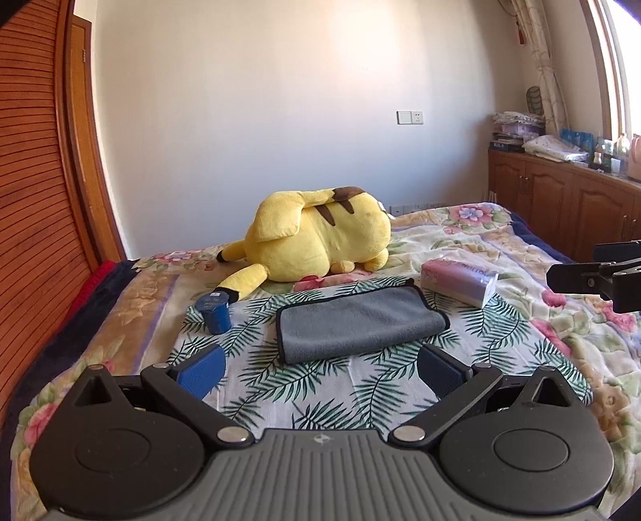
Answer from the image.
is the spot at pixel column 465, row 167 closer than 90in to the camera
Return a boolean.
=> True
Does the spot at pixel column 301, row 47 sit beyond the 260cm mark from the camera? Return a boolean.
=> False
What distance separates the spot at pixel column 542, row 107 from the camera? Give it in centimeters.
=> 130cm.
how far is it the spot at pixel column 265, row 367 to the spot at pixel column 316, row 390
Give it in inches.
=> 4in.
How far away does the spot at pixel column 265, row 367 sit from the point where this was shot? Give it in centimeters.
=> 45cm.
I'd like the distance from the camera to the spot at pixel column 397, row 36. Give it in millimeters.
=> 1263mm.
